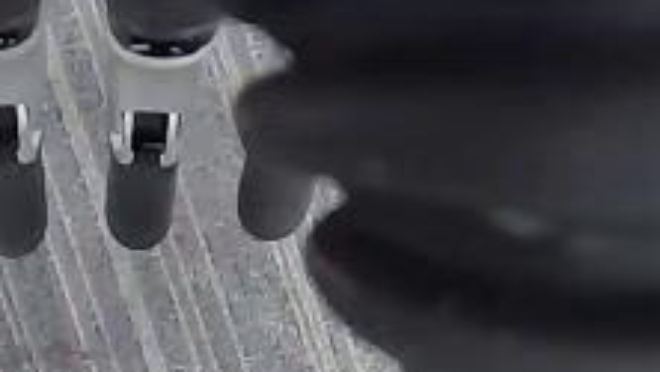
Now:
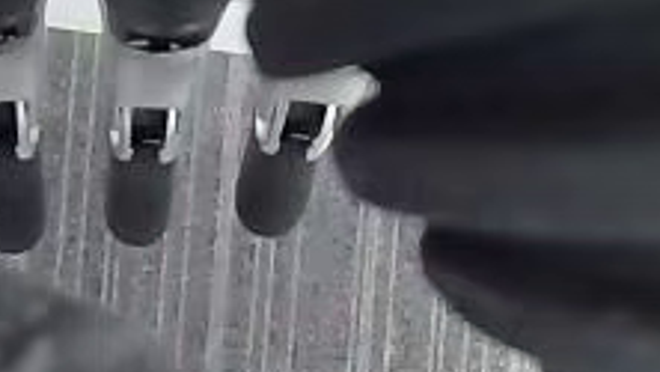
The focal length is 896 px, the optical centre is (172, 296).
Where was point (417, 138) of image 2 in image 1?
on the gripper
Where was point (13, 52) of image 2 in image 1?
on the gripper
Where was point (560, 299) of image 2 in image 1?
on the gripper
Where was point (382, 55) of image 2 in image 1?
on the gripper
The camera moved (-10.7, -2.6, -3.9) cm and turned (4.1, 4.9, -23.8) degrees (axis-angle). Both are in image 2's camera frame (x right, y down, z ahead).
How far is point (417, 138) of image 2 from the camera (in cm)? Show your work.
Same point in image 1: it moves with the camera, so can't triangulate
Depth by eye ~ 6.8 cm
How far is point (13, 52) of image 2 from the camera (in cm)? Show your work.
Same point in image 1: it moves with the camera, so can't triangulate
Depth by eye ~ 15.1 cm
